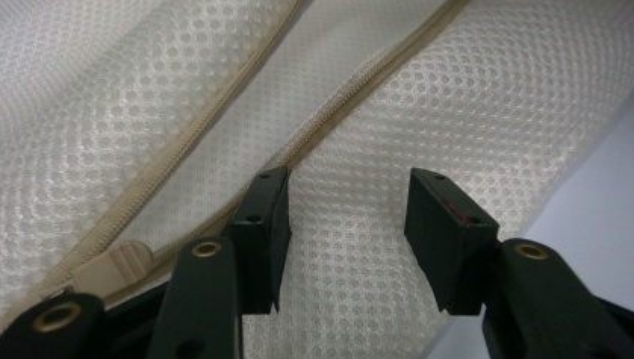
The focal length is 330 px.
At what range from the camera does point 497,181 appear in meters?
0.102

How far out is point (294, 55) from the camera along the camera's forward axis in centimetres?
14.9

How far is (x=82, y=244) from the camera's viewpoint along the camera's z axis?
0.092 meters

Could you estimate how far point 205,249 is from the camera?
6.7cm

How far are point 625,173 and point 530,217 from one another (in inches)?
2.45

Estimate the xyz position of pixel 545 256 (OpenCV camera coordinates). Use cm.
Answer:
(4.5, 1.5, 6.3)

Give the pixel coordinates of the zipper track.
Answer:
(353, 82)

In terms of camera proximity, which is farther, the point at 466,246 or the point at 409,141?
the point at 409,141

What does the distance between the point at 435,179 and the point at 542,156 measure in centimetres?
5.6

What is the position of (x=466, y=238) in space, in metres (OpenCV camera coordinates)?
(0.030, 0.012, 0.066)

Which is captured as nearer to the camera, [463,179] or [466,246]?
[466,246]

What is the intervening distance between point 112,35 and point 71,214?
9.3 centimetres

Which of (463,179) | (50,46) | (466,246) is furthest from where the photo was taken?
(50,46)

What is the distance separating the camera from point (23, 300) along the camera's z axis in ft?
0.269

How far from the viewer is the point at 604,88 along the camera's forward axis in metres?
0.131

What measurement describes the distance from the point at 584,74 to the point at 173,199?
159 mm

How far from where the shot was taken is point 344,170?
100 mm

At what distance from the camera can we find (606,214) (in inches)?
4.70
